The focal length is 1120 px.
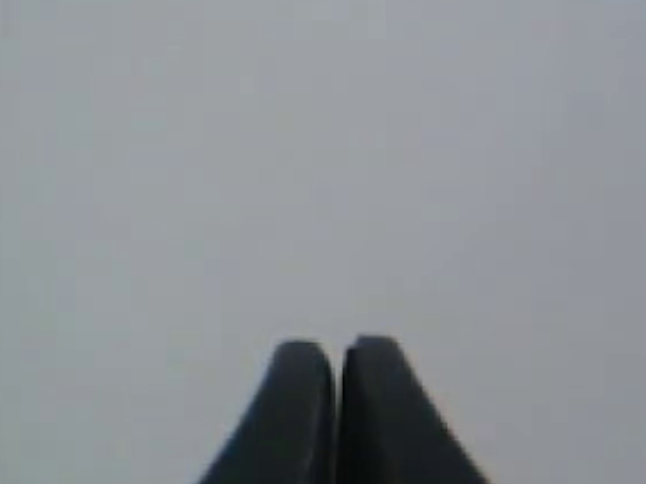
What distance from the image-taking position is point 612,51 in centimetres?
67.5

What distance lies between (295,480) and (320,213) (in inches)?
23.57

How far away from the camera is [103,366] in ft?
2.283

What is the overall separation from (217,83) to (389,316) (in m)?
0.177

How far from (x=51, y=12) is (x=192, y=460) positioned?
11.28 inches

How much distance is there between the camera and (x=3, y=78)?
0.696 meters

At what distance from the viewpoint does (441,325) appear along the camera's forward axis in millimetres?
684

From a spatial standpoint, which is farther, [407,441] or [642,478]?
[642,478]

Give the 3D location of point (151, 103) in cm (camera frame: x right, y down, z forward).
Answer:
(-10.6, -8.5, 69.1)

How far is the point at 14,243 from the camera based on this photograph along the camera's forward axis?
2.289 feet

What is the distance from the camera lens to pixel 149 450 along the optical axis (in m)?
0.695

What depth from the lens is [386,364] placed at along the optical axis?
0.387 ft

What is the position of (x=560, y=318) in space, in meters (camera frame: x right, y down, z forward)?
(0.142, 0.045, 0.681)

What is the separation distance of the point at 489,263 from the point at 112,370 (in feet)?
0.775

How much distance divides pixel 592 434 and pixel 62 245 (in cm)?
33.8

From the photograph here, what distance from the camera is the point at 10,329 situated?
0.699m

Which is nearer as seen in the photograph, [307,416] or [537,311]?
[307,416]

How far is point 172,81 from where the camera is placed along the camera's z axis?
0.691 metres

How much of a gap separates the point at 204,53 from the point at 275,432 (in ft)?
2.005

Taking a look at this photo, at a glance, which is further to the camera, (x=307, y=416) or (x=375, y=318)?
(x=375, y=318)

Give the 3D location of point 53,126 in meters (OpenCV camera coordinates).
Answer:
(-0.166, -0.071, 0.695)
